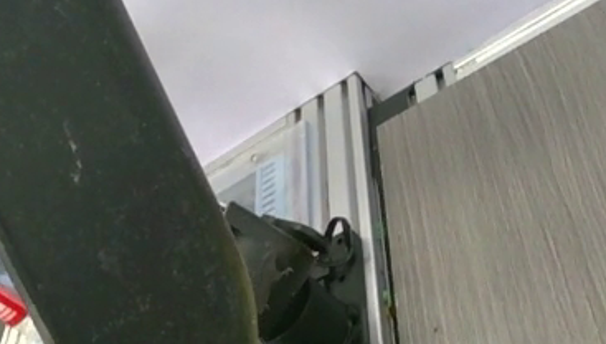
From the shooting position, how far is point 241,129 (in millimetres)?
817

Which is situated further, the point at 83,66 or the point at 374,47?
the point at 374,47

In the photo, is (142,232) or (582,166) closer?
(142,232)

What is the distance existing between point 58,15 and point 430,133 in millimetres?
578

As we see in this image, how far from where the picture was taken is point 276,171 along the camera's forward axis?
746mm

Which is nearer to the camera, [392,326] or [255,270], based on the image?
[255,270]

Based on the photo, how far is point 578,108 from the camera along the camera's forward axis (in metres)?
0.55

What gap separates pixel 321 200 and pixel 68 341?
604 mm

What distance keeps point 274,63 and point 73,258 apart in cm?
69.8

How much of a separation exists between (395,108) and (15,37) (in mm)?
660

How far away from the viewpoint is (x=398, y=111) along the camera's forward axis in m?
0.71

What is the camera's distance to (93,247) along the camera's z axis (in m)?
0.07

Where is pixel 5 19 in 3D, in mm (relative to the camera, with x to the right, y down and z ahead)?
(-30, -16, 72)

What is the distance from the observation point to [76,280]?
0.07 m

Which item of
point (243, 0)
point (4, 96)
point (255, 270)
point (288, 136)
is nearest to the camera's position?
point (4, 96)

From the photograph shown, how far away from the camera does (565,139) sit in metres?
0.54

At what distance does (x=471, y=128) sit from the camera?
0.61m

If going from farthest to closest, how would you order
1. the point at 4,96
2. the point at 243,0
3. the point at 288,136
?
the point at 288,136 → the point at 243,0 → the point at 4,96

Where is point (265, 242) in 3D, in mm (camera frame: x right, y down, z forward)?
(-25, 45, 458)

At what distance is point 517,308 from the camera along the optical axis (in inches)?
18.74

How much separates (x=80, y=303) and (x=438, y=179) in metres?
0.54

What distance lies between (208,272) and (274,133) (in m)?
0.72

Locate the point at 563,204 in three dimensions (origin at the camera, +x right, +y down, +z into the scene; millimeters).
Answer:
(173, 23, 504)
